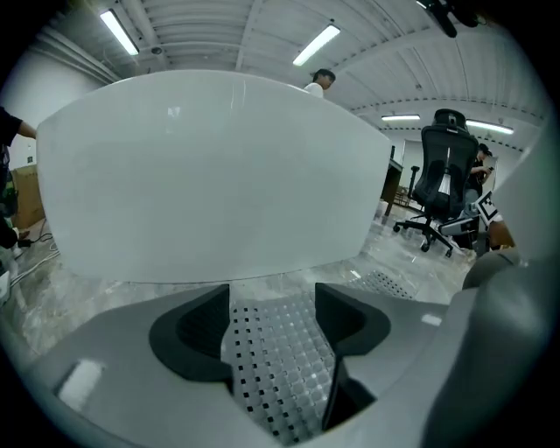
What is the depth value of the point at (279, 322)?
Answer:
0.289 metres
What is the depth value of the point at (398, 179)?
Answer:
1.466 metres
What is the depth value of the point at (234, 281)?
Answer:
0.403 metres
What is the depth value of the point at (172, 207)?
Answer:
0.264 metres
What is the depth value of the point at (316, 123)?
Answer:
0.299 metres
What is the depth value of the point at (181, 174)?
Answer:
0.245 metres
